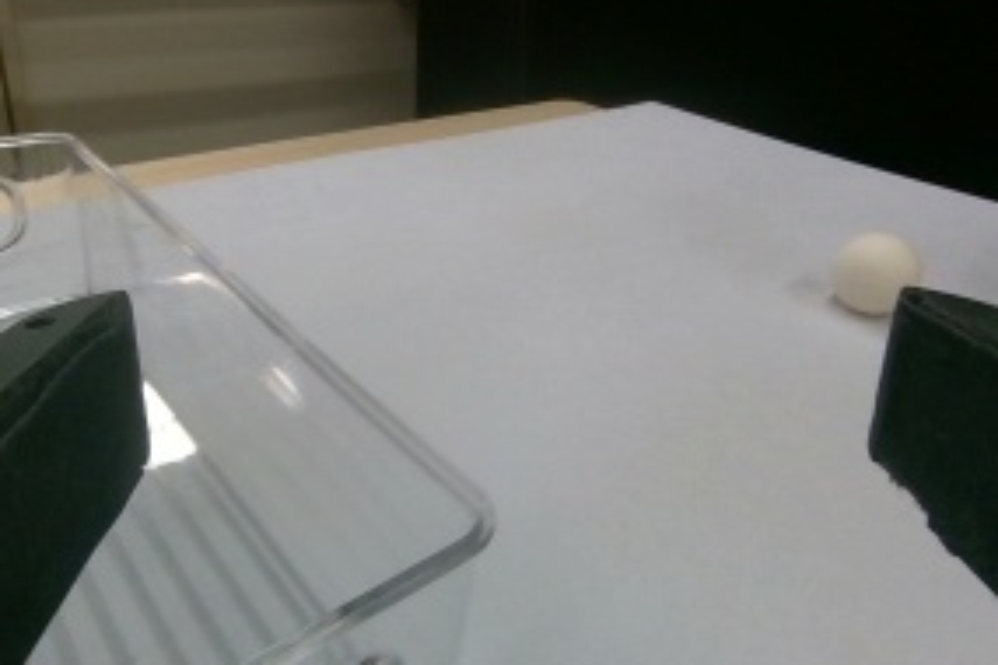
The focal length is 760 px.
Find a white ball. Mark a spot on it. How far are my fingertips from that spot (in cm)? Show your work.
Where the fingertips would meet: pixel (495, 320), depth ≈ 11.4 cm
White ball: pixel (877, 267), depth ≈ 35.7 cm
Ahead = object depth − fingertip depth = 35.7 − 11.4 = 24.3 cm
Right of the fingertips ≈ 20.1 cm
Down from the fingertips ≈ -0.9 cm
Distance = √(ahead² + right² + down²) = √(24.3² + 20.1² + (-0.9)²) = 31.5 cm
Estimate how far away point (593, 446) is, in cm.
27.1
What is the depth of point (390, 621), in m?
0.128
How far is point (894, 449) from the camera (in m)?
0.083
